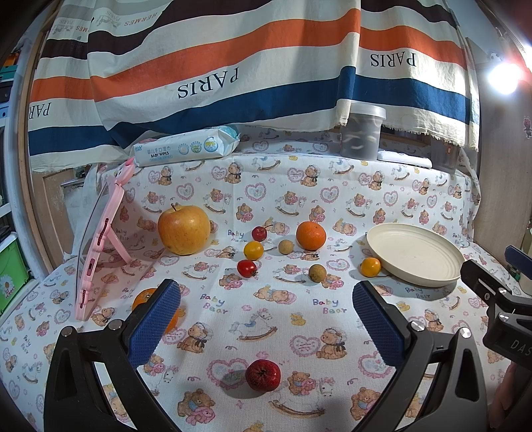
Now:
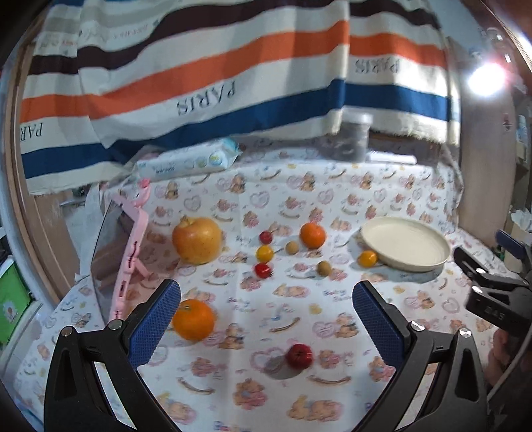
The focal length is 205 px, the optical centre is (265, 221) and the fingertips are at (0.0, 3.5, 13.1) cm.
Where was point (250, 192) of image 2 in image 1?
[246, 183]
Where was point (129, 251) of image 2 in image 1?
[100, 228]
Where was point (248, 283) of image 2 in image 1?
[228, 281]
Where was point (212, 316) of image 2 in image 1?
[180, 311]
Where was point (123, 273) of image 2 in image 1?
[92, 251]
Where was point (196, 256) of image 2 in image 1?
[178, 245]
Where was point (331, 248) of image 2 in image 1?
[330, 252]
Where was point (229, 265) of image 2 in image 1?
[214, 259]
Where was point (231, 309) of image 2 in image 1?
[202, 307]
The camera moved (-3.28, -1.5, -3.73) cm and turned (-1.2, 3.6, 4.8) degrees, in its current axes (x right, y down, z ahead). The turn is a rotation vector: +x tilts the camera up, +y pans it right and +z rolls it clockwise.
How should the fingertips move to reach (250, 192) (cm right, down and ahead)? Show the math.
Same point in image 1: (246, 183)
Lens distortion: small
Corrected for the turn = (246, 183) rotated by (1.2, -3.6, -4.8) degrees = (229, 180)
Shift in x = 229 - 250 = -21 px
Pixels from centre = 229 - 265 = -36 px
Depth = (focal length * move right - pixels from centre * move ahead) / shift = (205 * (-3.28) - (-36) * (-3.73)) / (-21) = (-672.4 - 134.28) / (-21) = -806.68 / (-21) = 38.4 cm
Right of the camera = (x - centre x) * depth / focal length = (250 - 265) * 38.4 / 205 = -2.8 cm
Down from the camera = (y - centre y) * depth / focal length = (192 - 221) * 38.4 / 205 = -5.4 cm
Offset = (right, down, depth) - fingertips = (-2.8, -5.4, 38.4) - (0.0, 3.5, 13.1) = (-2.8, -8.9, 25.3) cm
Between the fingers? no
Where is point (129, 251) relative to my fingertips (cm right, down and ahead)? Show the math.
Same point in image 1: (100, 228)
Lens distortion: too large to triangulate
Depth by eye ~ 19.0 cm
Right of the camera ~ -15.2 cm
Down from the camera ~ 3.3 cm
Offset = (right, down, depth) - fingertips = (-15.2, 3.3, 19.0) - (0.0, 3.5, 13.1) = (-15.2, -0.2, 5.9) cm
Between the fingers? no
